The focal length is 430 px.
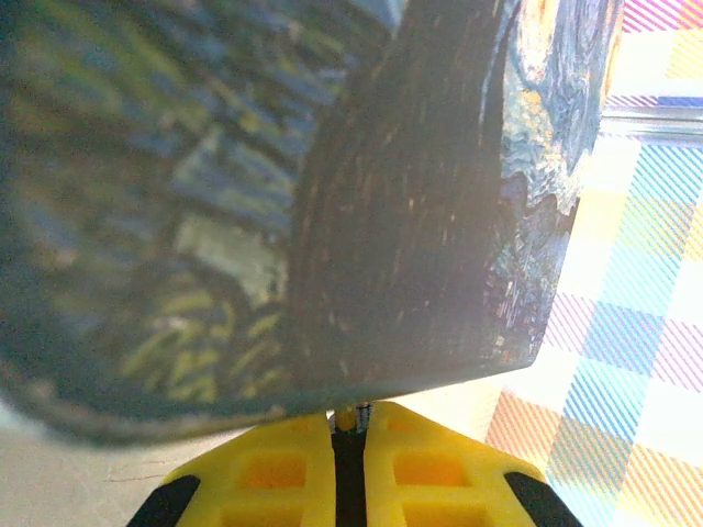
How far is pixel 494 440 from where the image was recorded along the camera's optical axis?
63.0 cm

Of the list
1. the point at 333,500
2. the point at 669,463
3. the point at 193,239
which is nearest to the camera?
the point at 193,239

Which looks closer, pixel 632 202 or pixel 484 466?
pixel 484 466

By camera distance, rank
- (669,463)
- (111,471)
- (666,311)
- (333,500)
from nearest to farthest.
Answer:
(333,500) < (111,471) < (669,463) < (666,311)

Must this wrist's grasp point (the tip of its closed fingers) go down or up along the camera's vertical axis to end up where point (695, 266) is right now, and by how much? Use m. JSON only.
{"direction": "up", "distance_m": 0.033}

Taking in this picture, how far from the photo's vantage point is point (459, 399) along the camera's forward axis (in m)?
0.396

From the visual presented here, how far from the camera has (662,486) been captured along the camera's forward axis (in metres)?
0.532

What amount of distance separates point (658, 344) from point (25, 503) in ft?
2.292

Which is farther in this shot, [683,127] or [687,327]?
[683,127]

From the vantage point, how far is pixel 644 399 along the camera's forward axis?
568 mm

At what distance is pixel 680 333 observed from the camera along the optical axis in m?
0.575

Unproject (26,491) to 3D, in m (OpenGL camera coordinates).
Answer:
(-0.070, -0.050, -0.095)

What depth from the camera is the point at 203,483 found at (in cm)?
6.1

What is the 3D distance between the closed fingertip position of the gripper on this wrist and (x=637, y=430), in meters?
0.631

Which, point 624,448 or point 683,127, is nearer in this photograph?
point 624,448

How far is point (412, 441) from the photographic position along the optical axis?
0.239 feet

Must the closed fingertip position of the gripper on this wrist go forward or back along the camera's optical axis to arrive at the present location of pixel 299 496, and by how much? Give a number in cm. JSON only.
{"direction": "back", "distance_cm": 3.5}

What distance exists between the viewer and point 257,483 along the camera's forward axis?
6.9 centimetres

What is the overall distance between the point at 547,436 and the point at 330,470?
645 mm

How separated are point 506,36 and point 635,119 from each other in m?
0.764

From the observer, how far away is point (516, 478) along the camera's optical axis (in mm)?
61

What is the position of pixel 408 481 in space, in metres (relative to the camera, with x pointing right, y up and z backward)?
(0.010, -0.035, -0.070)

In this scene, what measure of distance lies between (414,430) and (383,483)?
17 millimetres

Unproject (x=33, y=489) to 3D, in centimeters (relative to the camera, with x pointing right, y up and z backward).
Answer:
(-7.0, -5.0, -9.6)

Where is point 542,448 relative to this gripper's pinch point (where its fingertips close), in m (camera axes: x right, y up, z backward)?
(0.276, -0.223, -0.508)
